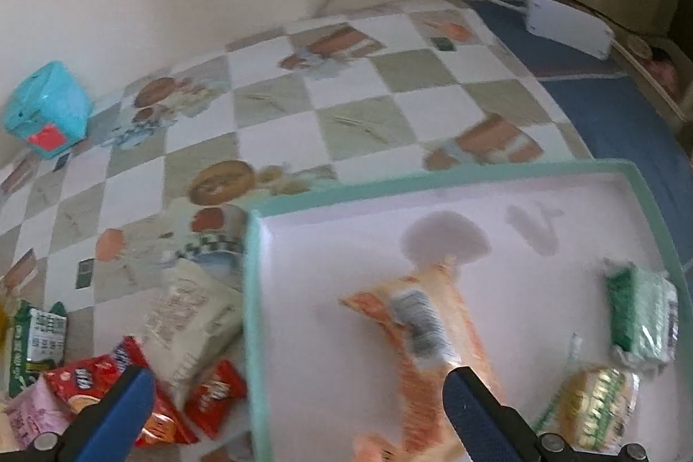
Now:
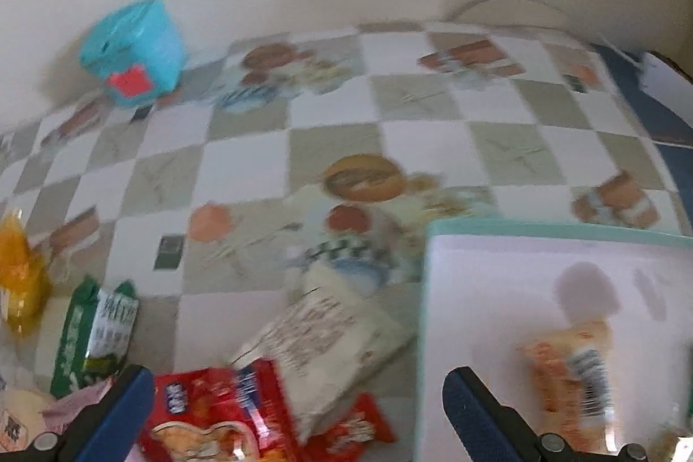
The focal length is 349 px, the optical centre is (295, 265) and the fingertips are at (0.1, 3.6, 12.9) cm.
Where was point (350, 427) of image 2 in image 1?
[208, 386]
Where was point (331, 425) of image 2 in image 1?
[198, 388]
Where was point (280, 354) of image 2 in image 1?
[154, 335]
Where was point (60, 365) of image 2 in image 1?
[13, 371]
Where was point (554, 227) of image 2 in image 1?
[389, 184]
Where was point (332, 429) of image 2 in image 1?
[198, 391]
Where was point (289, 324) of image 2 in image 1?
[158, 311]
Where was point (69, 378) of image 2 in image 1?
[19, 380]
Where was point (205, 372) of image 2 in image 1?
[104, 357]
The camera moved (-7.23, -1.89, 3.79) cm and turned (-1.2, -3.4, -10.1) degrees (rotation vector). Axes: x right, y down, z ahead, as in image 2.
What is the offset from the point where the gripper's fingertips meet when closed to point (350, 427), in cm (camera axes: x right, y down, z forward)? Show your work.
Match in image 1: (208, 386)
Lens distortion: too large to triangulate
Estimated depth ≈ 14.6 cm
Right of the camera ≈ 2.5 cm
Down from the camera ≈ 7.4 cm
From the fingertips = (right, down, depth) - fingertips = (2.5, 7.4, 14.6) - (0.1, 3.6, 12.9) = (2.4, 3.8, 1.7) cm
Between the fingers? no
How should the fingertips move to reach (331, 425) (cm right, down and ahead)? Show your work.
Match in image 1: (198, 388)
Lens distortion: too large to triangulate
Estimated depth ≈ 15.3 cm
Right of the camera ≈ 1.7 cm
Down from the camera ≈ 7.6 cm
From the fingertips = (right, down, depth) - fingertips = (1.7, 7.6, 15.3) - (0.1, 3.6, 12.9) = (1.6, 4.0, 2.4) cm
Between the fingers? no
